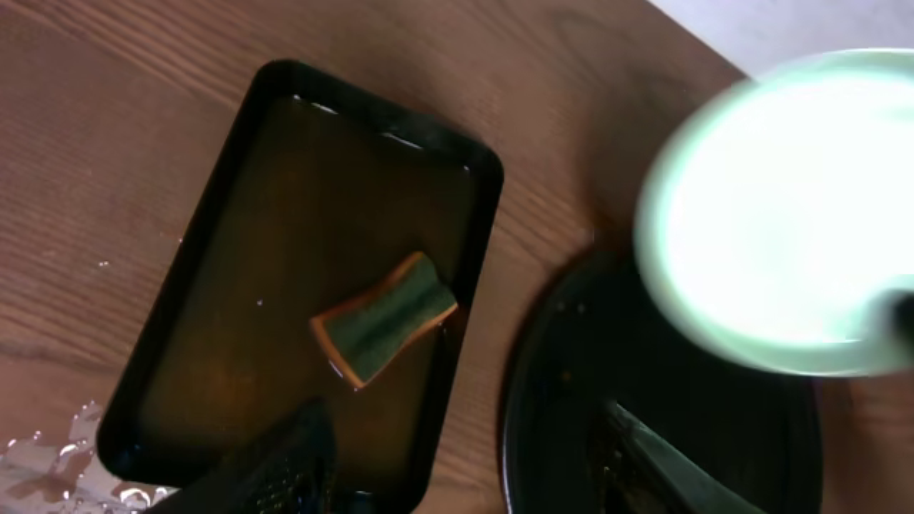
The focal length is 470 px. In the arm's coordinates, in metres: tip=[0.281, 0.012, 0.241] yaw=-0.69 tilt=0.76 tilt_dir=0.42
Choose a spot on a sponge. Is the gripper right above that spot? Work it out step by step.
Sponge: pixel (366, 329)
Going straight down, the gripper lands at: (318, 376)
Offset right in the image ≈ 0.028 m
Offset up in the image ≈ 0.032 m
Image right, in the arm's axes = (cos(yaw), sin(yaw)) = (cos(-0.69), sin(-0.69)) = (0.771, -0.637)
Image up, in the arm's axes = (-sin(yaw), cos(yaw)) = (0.637, 0.771)
Move = offset right × image right + offset up × image up = 0.028 × (0.771, -0.637) + 0.032 × (0.637, 0.771) = (0.042, 0.007) m
Goal = tip + move = (0.281, 0.012) + (0.042, 0.007) = (0.323, 0.019) m
Length of the move = √(0.042² + 0.007²) = 0.043 m
Lined up (within 0.02 m)? 0.043 ≥ 0.02, so no
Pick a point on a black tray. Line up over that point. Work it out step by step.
Black tray: pixel (601, 350)
Going straight down, the gripper lands at: (318, 376)
Offset right in the image ≈ 0.239 m
Offset up in the image ≈ 0.021 m
Image right, in the arm's axes = (cos(yaw), sin(yaw)) = (cos(-0.69), sin(-0.69)) = (0.771, -0.637)
Image up, in the arm's axes = (-sin(yaw), cos(yaw)) = (0.637, 0.771)
Move = offset right × image right + offset up × image up = 0.239 × (0.771, -0.637) + 0.021 × (0.637, 0.771) = (0.198, -0.136) m
Goal = tip + move = (0.281, 0.012) + (0.198, -0.136) = (0.479, -0.124) m
Length of the move = √(0.198² + (-0.136)²) = 0.240 m
Lined up already (within 0.02 m)? 0.240 ≥ 0.02, so no
